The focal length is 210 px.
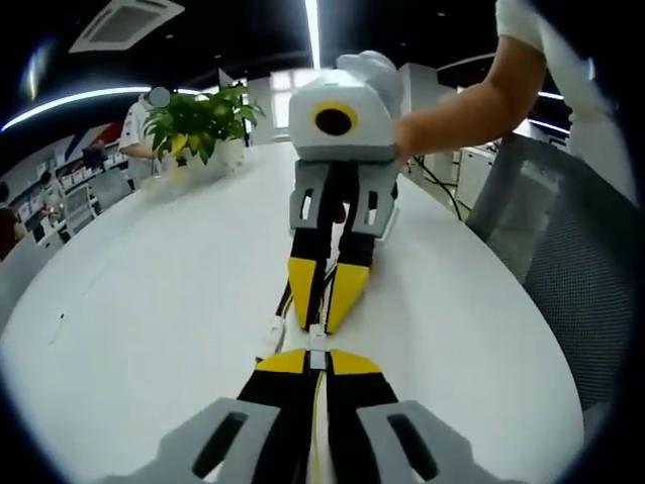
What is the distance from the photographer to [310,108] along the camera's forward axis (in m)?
0.12

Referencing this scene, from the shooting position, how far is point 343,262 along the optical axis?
13.8 centimetres

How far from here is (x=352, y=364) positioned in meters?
0.09

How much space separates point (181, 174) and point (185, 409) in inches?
23.42

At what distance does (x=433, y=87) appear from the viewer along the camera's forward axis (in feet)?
11.42

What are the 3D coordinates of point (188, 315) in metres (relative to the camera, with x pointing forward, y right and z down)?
(0.148, -0.114, 0.062)

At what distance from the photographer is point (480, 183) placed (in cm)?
192.3

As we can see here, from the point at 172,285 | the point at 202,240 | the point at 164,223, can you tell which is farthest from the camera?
the point at 164,223

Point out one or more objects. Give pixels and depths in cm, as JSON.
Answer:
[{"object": "white table", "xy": [150, 304], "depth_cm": 15.5}, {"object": "plant", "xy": [201, 121], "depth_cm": 44.8}]

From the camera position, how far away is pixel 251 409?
49mm

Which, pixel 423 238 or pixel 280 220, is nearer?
pixel 423 238

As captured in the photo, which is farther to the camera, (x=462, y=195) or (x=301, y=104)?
(x=462, y=195)

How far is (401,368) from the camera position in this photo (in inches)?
4.31

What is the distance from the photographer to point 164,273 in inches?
7.80

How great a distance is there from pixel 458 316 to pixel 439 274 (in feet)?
0.18

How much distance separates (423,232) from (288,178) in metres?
0.35

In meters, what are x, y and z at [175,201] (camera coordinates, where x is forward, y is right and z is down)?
(0.446, -0.375, -0.108)

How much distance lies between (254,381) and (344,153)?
0.495ft
